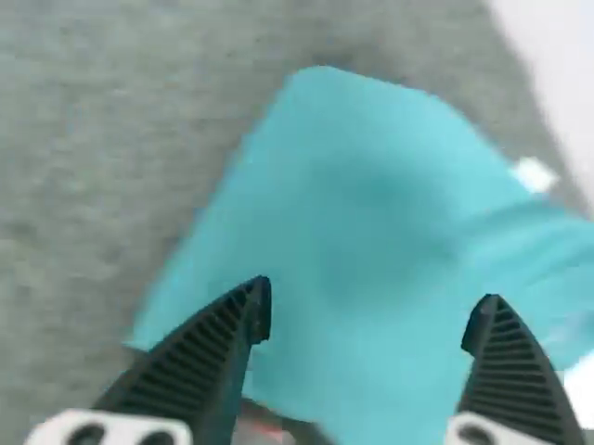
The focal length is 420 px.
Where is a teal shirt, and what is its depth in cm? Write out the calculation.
Location: (371, 195)
Edges: (320, 427), (466, 121)
Apparent size = √((466 - 320)² + (427 - 121)²) = 339 px
True size ≈ 23.5 cm
Depth = focal length × true size / apparent size = 420 × 23.5 / 339 = 29.1 cm
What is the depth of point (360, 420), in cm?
26.5
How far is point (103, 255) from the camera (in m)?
0.253
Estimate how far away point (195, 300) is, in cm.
25.1
